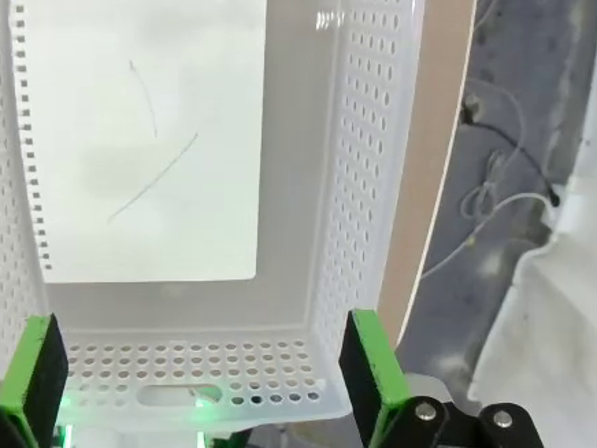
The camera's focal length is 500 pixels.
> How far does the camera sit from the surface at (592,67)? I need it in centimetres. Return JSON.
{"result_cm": 127.1}
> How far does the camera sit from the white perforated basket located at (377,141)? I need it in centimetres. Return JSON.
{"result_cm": 23.7}
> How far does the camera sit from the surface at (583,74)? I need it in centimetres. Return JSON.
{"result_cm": 127.8}
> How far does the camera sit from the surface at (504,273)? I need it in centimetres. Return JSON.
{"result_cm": 154.8}
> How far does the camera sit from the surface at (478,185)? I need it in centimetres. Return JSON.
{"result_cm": 138.8}
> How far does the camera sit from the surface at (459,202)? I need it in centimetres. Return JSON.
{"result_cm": 139.8}
